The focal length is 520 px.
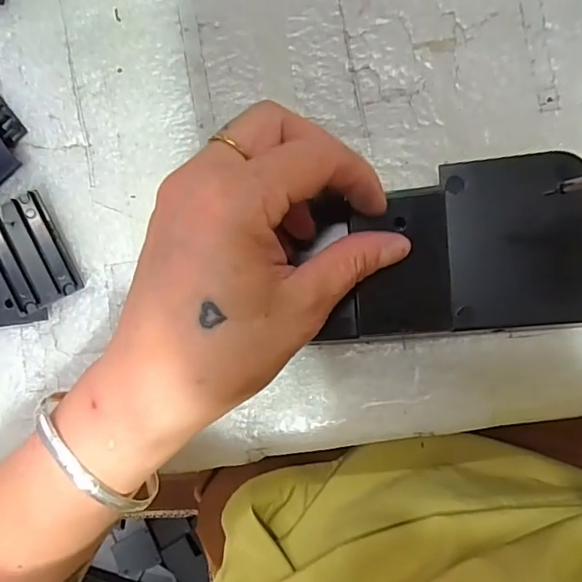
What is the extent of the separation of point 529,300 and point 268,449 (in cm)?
13.6

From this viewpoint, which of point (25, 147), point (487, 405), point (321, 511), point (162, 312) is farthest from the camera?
point (321, 511)

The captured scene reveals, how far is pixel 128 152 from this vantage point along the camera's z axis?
261 mm

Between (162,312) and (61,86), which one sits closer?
(162,312)

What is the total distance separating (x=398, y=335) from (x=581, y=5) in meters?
0.166

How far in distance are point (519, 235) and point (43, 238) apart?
22.4 cm

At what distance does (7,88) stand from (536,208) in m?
0.267

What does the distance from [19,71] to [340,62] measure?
16.9 centimetres

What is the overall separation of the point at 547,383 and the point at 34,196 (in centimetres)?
26.0

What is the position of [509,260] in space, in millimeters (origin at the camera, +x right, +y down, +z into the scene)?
(92, -12, 227)

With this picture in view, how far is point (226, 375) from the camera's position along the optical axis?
0.535 ft

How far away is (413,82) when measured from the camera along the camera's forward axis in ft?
0.813

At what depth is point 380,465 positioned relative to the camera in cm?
32.9

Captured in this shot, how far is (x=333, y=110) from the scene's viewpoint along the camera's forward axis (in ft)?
0.820

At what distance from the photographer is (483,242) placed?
228mm

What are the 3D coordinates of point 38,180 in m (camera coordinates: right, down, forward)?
(-0.134, -0.058, 0.265)

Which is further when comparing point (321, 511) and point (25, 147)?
point (321, 511)

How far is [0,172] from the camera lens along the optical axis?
261 millimetres

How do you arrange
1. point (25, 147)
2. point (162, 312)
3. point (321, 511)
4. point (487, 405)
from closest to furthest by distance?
point (162, 312) < point (487, 405) < point (25, 147) < point (321, 511)

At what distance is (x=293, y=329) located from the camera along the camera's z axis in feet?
0.574

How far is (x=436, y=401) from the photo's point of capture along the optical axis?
0.242 m

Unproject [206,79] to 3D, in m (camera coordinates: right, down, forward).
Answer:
(-0.042, -0.105, 0.257)
